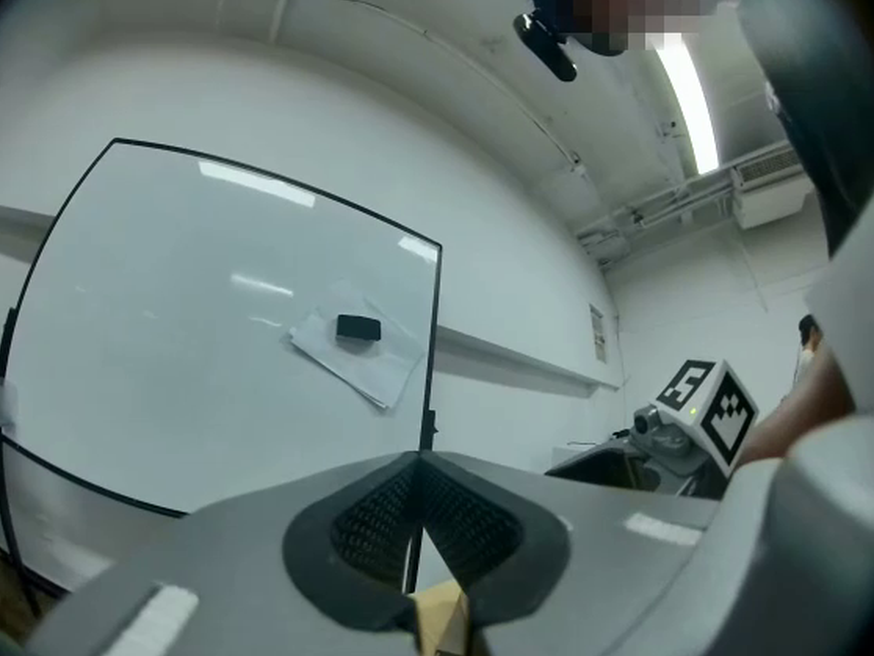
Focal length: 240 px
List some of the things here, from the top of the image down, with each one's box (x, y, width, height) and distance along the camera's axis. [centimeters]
1. fluorescent ceiling light: [199, 161, 117, 47]; 53.8 cm
2. fluorescent ceiling light: [399, 236, 38, 27]; 79.8 cm
3. fluorescent ceiling light: [230, 274, 64, 22]; 46.9 cm
4. white paper sheet: [290, 280, 134, 129]; 62.0 cm
5. black whiteboard eraser: [337, 315, 44, 26]; 57.0 cm

